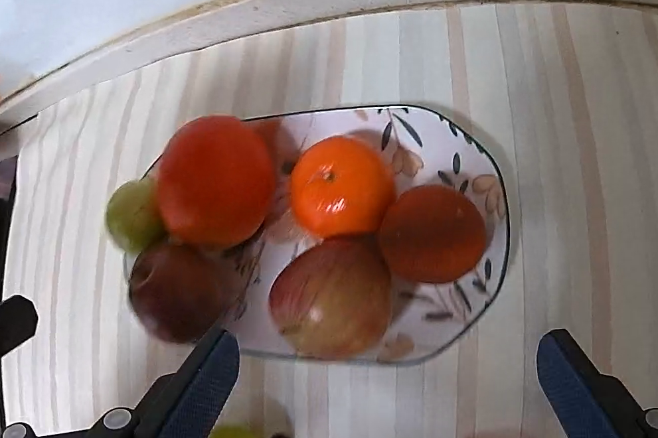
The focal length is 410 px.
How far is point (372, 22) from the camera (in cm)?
30.7
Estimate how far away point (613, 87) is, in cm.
25.6
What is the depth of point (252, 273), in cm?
27.0
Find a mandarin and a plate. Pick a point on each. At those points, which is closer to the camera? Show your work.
Mandarin: pixel (342, 191), depth ≈ 21.8 cm
Plate: pixel (423, 146), depth ≈ 25.8 cm
Depths: 21.8 < 25.8
Closer: mandarin
